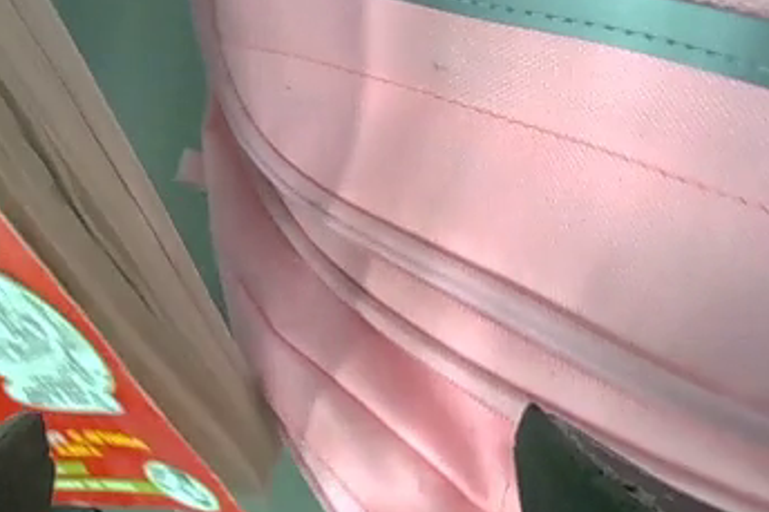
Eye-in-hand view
Input: Operator check: the pocket at pixel column 738, row 215 left or right of TCP?
Output: right
Input: How far does the camera sit from the pocket at pixel column 738, row 215? Measure in centimetres. A rough figure will do.
Output: 14
